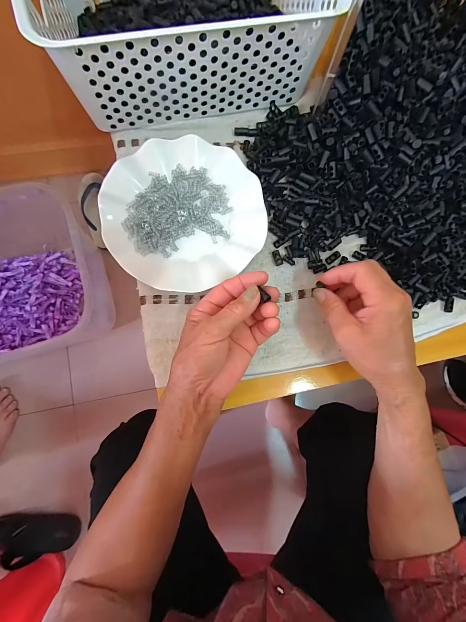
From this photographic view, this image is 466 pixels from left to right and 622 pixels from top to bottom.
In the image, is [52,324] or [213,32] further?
[52,324]

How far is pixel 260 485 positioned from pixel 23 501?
2.196 feet

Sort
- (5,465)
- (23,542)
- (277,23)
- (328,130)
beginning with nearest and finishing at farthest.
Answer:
(277,23) < (328,130) < (23,542) < (5,465)

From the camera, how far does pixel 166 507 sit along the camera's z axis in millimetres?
265

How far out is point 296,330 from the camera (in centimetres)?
32.6

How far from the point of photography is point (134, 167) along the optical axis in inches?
12.73

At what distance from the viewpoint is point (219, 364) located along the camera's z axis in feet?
0.816

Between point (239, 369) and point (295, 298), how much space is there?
0.117 m

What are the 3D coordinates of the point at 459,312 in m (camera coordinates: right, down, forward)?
(0.282, 0.001, 0.340)

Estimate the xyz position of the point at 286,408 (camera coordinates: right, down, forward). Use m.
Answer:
(0.145, 0.266, 0.741)

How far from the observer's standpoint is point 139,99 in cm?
30.3

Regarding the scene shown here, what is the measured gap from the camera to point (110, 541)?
0.860 feet

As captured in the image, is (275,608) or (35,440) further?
(35,440)

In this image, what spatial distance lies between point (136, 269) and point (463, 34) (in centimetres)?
46.1

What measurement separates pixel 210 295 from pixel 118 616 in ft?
0.940

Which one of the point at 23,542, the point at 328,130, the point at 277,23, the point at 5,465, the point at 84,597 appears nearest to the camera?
the point at 84,597

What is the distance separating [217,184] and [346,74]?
17.5 cm

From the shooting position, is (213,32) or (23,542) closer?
(213,32)

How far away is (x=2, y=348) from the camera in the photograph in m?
0.716

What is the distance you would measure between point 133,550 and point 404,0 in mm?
624

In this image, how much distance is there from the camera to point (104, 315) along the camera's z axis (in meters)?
0.788

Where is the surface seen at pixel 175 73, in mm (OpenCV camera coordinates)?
(-59, -246, 282)

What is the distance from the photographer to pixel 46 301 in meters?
0.740
